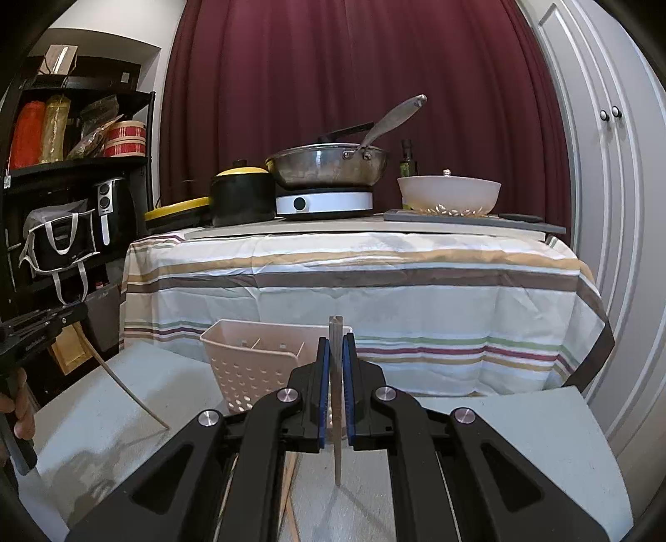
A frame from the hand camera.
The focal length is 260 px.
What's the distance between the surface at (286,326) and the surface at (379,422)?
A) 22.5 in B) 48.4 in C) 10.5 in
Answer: C
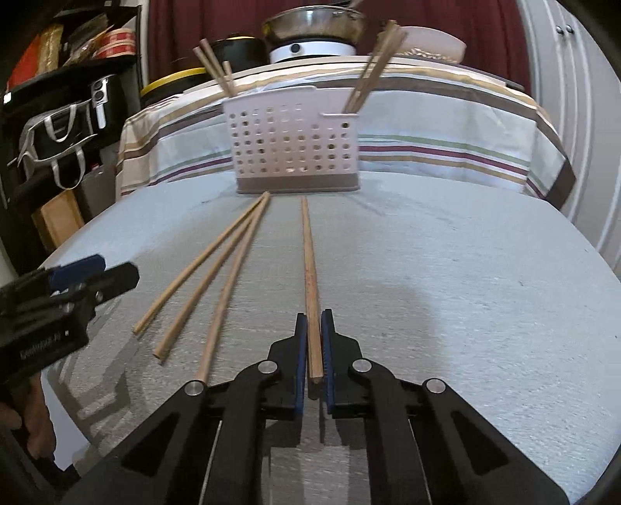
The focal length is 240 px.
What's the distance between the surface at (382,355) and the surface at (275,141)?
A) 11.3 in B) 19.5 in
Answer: A
